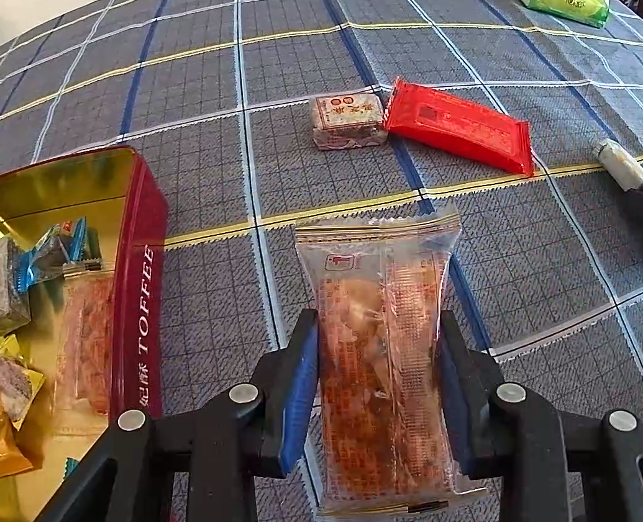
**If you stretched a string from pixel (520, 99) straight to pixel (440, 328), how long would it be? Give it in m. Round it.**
0.27 m

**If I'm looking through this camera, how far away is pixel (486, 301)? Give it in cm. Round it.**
20 cm

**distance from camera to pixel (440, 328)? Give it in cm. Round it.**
11 cm

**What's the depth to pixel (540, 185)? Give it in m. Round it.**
0.24 m

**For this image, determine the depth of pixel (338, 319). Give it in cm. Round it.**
11 cm

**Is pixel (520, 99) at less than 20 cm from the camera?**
no

